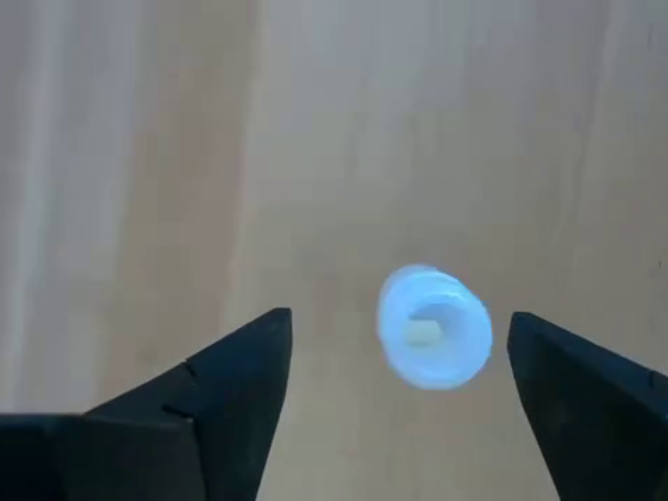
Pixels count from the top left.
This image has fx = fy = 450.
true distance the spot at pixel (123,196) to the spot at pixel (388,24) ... 13.2 centimeters
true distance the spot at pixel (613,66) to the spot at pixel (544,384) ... 15.3 centimeters
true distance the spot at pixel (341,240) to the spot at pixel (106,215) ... 10.0 centimeters
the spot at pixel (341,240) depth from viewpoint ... 18.7 centimeters
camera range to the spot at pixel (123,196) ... 19.5 centimeters
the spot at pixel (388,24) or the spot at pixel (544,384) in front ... the spot at pixel (544,384)
